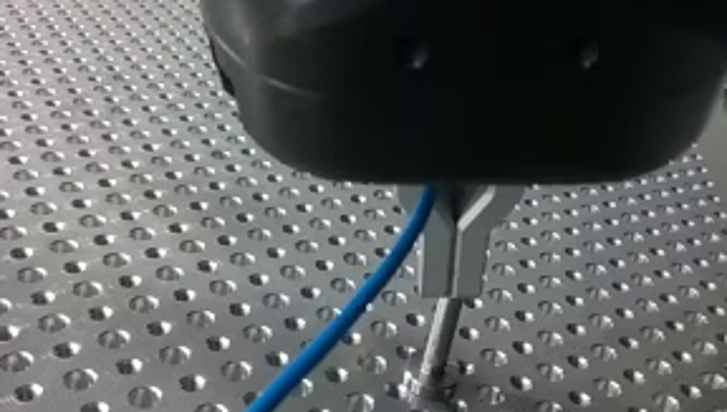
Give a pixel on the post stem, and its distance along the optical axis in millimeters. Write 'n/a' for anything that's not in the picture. (437, 352), 240 mm
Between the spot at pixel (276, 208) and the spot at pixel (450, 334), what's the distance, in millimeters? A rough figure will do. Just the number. 122
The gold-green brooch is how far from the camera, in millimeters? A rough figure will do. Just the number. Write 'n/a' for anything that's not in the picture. n/a
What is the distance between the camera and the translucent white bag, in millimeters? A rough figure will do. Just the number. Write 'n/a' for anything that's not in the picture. n/a
